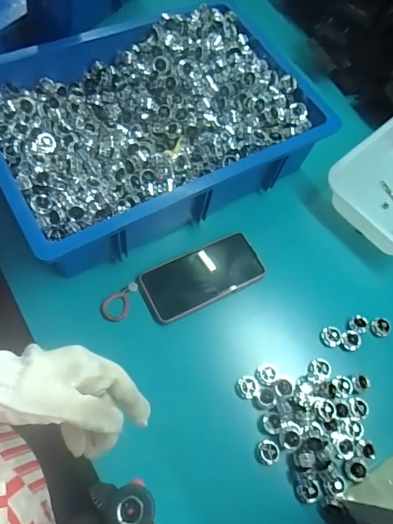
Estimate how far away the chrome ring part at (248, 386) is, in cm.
50.1
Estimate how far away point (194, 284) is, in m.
0.547
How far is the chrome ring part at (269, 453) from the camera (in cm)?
47.3
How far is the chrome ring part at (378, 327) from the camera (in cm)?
55.5
